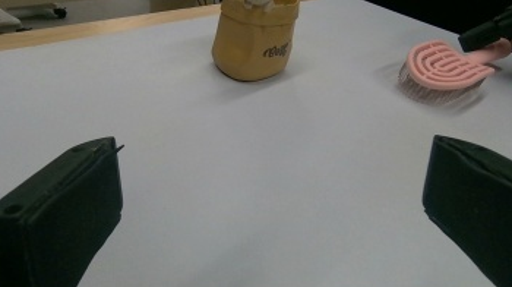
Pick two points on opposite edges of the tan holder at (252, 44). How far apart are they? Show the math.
Real span ≈ 7.3 cm
Edges: (219, 27), (291, 40)
Span in the image = sqrt((291 - 219)^2 + (40 - 27)^2) = 73 px
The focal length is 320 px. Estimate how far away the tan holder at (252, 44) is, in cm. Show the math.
Depth = focal length * real span / span in the image = 320 * 7.3 / 73 = 32.0 cm
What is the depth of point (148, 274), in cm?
16.1
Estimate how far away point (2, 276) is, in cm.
5.7
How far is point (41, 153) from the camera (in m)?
0.219
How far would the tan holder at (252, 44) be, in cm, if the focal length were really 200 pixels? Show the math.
Depth = focal length * real span / span in the image = 200 * 7.3 / 73 = 20.0 cm
